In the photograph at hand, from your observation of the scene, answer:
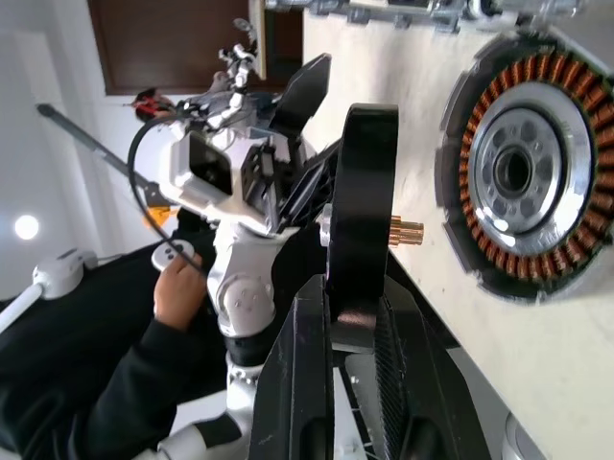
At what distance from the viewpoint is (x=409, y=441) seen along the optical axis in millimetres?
62

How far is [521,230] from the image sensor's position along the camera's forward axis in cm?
14.4

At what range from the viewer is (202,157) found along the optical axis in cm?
25.5

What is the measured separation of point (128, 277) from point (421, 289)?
674 millimetres

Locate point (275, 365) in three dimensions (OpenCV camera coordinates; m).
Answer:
(-0.005, 0.025, 0.070)

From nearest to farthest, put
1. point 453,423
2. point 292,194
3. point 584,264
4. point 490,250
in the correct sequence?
point 453,423
point 584,264
point 490,250
point 292,194

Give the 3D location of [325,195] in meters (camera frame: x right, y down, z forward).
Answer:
(0.013, -0.020, 0.233)

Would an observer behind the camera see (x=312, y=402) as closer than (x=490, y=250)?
Yes

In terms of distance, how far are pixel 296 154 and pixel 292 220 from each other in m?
0.060

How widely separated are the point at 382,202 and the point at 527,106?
0.086 metres

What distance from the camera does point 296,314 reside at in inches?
3.15

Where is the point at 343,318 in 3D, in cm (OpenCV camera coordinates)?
(0.9, 2.1, 9.0)

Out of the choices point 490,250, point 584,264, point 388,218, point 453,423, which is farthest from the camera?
point 490,250

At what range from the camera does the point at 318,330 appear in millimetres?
75

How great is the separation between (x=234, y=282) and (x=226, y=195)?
100 mm

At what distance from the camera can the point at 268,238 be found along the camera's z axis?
314 mm

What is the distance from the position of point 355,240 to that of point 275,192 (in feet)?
0.545

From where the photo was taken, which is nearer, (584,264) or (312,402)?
(312,402)

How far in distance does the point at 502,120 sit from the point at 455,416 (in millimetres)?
123

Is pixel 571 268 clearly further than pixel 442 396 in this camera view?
Yes

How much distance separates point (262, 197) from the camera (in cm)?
26.0

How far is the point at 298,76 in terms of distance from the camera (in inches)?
10.47

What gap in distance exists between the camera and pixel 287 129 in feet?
0.960
